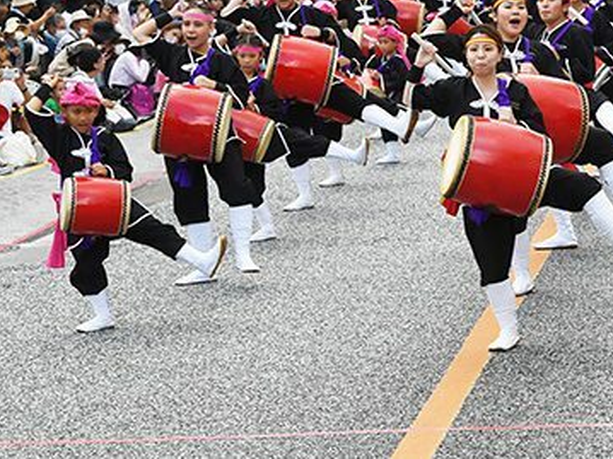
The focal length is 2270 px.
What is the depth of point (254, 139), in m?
13.516
